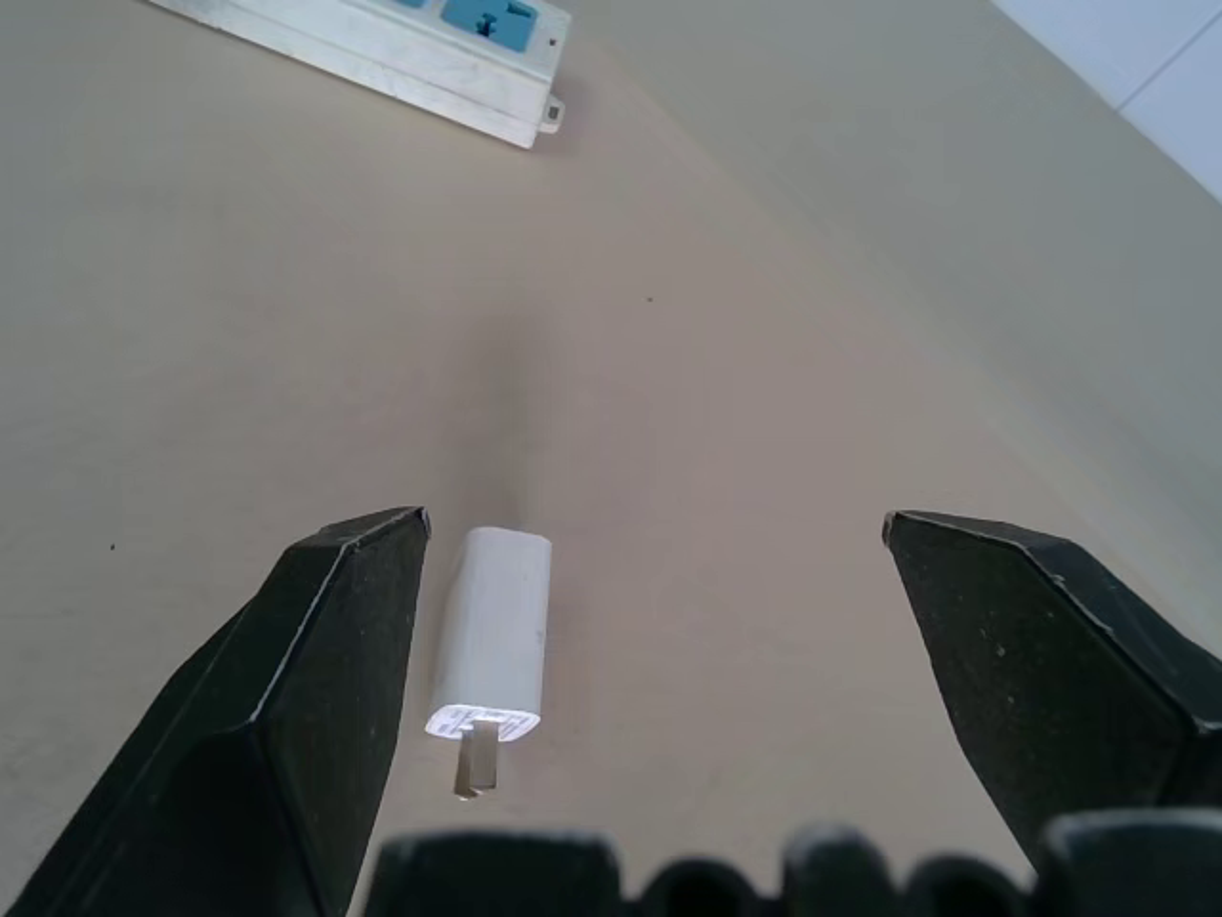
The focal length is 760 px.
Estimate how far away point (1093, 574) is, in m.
0.070
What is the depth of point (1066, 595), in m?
0.068
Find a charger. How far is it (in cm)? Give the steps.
Location: (487, 635)
Edges: (439, 655), (543, 672)
Apparent span = sqrt((543 - 439)**2 + (672 - 655)**2) = 105 px
Physical span ~ 2.5 cm
Distance = focal length * physical span / apparent span = 760 * 2.5 / 105 = 18.1 cm
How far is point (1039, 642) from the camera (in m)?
0.071
